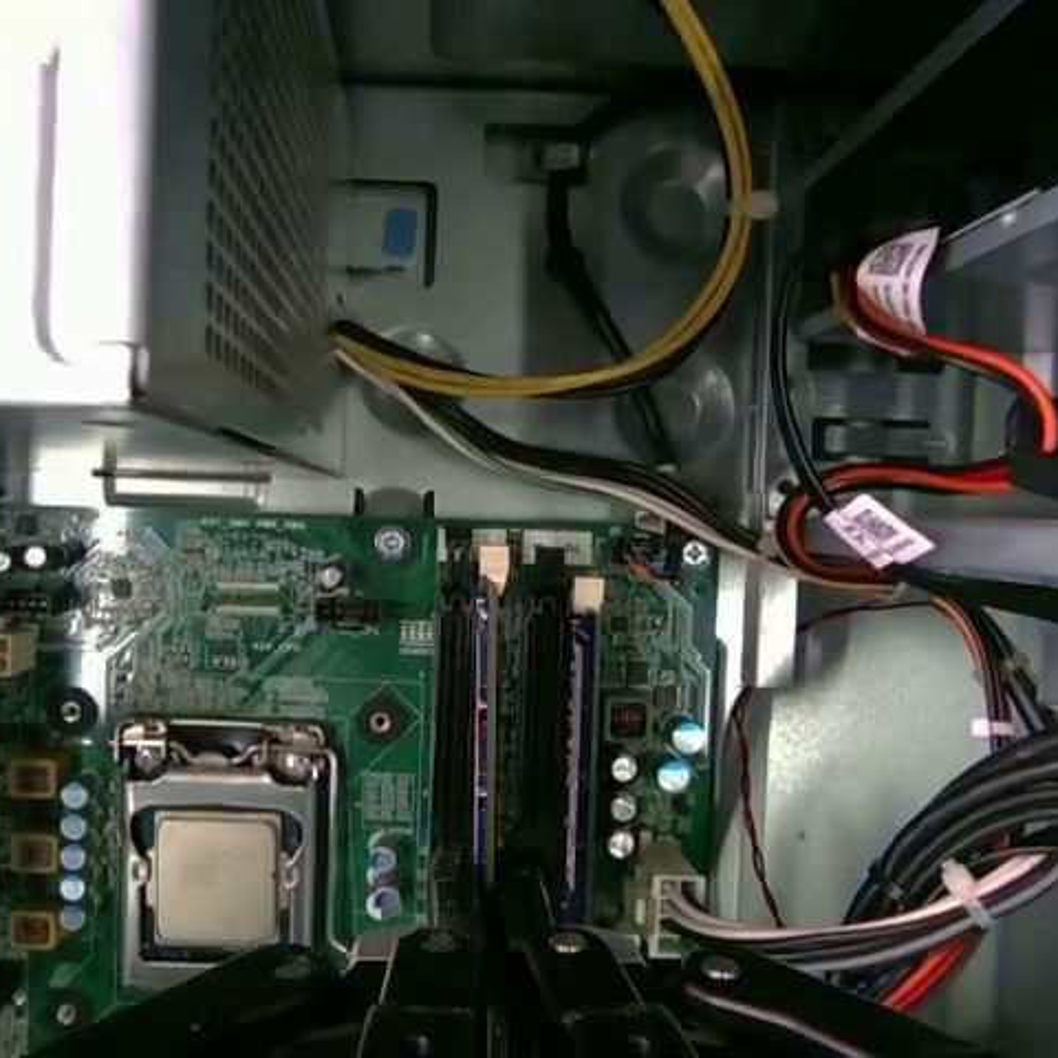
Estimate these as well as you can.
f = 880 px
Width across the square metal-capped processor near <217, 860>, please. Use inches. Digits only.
1.2

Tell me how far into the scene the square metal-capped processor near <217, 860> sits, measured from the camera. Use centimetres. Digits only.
20.6

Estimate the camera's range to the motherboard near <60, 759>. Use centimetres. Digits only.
20.7

